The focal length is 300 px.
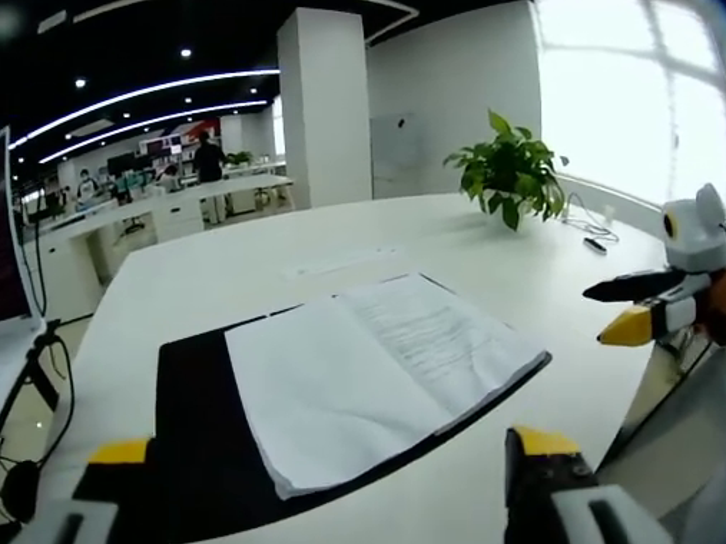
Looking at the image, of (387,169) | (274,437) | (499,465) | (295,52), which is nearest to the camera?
(499,465)

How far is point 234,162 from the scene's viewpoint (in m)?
4.911

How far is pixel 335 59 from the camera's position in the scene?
2.457 metres

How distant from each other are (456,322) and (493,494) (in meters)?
0.256

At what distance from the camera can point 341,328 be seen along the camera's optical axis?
1.368ft

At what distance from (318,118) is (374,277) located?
2553mm

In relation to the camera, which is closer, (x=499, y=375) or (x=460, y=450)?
(x=460, y=450)

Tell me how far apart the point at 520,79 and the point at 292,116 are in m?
2.212

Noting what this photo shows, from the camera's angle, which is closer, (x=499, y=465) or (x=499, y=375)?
(x=499, y=465)

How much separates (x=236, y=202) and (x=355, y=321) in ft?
15.455

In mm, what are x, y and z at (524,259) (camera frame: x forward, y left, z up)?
(681, -407, 38)

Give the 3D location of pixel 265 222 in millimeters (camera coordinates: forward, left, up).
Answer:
(1039, 347, 183)

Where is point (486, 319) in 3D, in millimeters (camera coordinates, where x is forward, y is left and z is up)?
(421, -185, -68)

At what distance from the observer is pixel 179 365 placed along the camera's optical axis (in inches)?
13.61

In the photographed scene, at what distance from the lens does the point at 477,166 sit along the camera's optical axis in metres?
0.882

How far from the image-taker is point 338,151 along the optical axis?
285.0cm

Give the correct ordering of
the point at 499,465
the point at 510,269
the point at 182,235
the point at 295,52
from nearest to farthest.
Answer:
the point at 499,465 → the point at 510,269 → the point at 182,235 → the point at 295,52

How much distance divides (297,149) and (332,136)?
0.381 meters

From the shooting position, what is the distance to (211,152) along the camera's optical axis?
381.8 cm

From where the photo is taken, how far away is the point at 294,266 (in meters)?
0.647

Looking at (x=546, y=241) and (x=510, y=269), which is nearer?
(x=510, y=269)

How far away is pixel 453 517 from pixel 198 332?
428 millimetres

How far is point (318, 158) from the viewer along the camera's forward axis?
108.73 inches
